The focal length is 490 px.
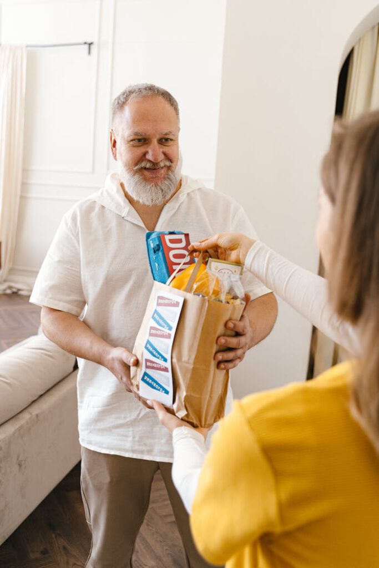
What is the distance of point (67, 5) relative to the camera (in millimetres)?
5477

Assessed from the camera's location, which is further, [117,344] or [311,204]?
[311,204]

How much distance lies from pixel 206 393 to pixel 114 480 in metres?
0.52

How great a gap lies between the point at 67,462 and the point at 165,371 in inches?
59.1

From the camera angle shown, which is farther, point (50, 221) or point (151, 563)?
point (50, 221)

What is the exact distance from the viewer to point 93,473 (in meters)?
1.38

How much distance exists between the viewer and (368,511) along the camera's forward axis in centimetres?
58

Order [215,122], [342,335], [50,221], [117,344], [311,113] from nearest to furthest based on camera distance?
[342,335], [117,344], [311,113], [215,122], [50,221]

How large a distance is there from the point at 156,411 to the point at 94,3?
5514 millimetres

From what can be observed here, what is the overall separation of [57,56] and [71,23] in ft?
1.26

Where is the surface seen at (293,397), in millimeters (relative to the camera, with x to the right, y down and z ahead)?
(119, 131, 566)

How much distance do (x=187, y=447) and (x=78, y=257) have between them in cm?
74

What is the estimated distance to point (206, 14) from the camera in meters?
4.95

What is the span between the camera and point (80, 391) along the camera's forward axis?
1.44 m

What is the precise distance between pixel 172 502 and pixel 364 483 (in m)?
0.93

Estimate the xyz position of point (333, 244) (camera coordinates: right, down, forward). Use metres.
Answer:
(0.17, -0.05, 0.58)

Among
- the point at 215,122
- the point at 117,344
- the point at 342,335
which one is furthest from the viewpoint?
the point at 215,122

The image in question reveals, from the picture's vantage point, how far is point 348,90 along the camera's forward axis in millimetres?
2861

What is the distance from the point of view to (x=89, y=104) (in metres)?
5.58

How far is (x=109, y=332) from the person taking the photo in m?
1.38

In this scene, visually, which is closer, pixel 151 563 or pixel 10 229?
pixel 151 563

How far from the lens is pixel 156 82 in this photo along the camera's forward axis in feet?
16.9

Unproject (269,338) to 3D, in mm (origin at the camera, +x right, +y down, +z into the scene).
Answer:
(471, 317, 2887)
